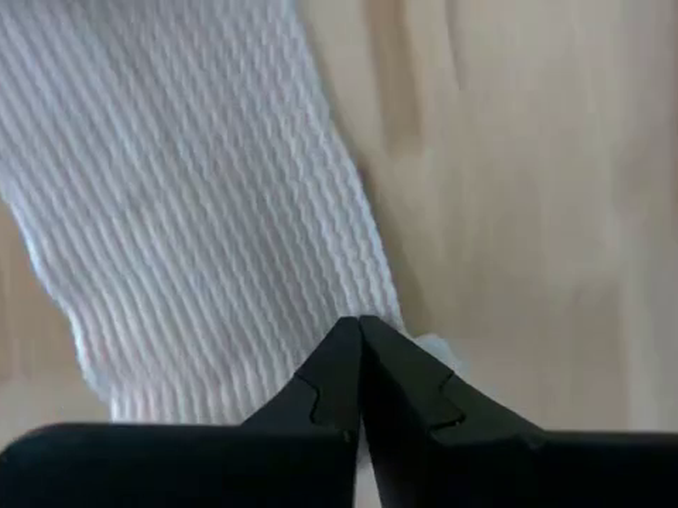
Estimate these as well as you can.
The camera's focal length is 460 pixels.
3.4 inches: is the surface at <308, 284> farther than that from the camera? yes
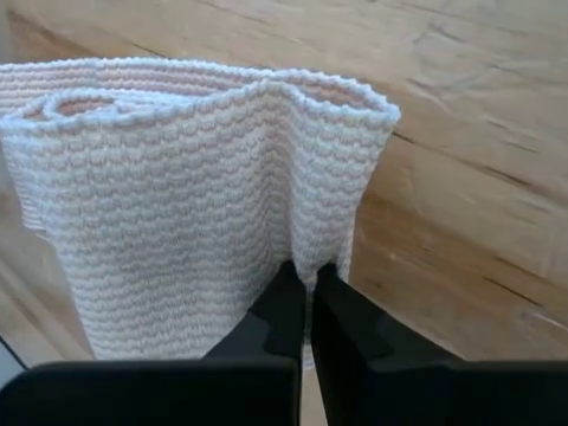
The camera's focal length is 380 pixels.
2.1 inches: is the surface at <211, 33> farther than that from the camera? yes
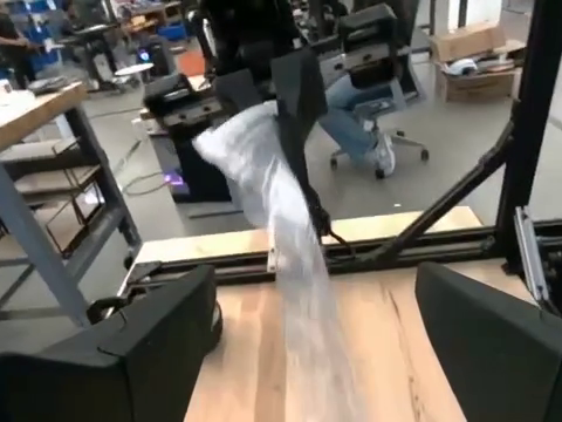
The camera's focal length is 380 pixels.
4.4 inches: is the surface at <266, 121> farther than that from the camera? yes
